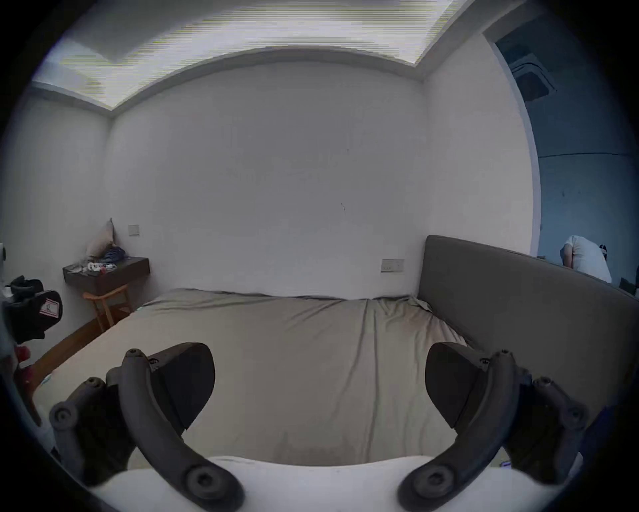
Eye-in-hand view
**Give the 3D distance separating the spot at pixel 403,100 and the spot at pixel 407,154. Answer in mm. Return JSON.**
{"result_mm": 488}

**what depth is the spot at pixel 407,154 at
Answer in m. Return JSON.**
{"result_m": 1.143}

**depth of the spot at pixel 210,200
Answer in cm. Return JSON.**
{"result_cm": 115.3}

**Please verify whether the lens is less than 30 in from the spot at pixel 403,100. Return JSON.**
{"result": false}

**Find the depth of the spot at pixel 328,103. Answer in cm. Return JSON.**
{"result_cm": 104.9}

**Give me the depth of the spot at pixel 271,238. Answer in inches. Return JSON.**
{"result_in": 48.4}

